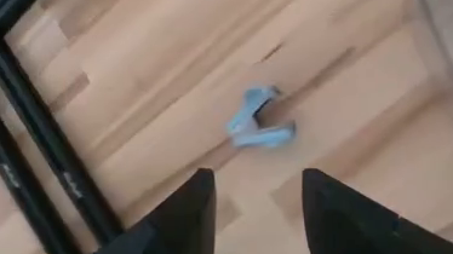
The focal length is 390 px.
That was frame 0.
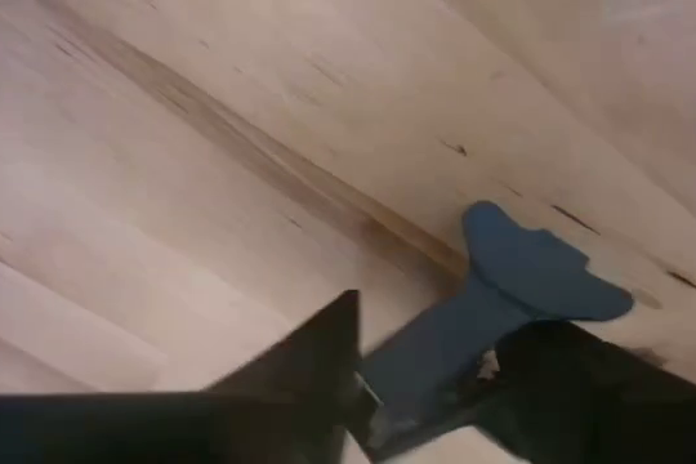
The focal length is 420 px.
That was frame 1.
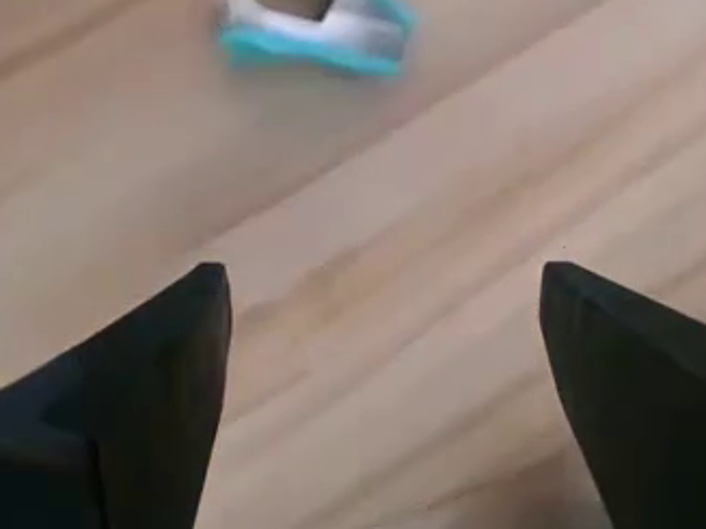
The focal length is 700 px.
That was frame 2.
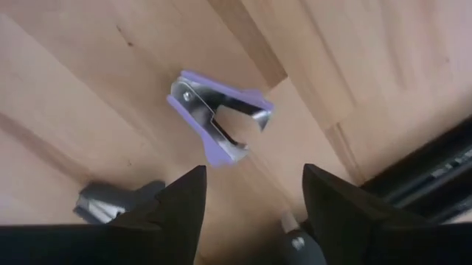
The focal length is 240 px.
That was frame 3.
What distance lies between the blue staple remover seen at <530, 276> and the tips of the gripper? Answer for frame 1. Roughly 3.0 centimetres
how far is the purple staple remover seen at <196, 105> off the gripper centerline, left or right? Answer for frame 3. Left: 3.2 centimetres
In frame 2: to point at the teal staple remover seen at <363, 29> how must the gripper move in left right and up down Left: 0.1 centimetres / up: 2.7 centimetres
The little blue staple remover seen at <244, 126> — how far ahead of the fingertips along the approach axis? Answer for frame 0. Roughly 20.5 centimetres
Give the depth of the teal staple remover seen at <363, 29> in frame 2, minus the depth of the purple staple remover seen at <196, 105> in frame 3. 6.1 centimetres
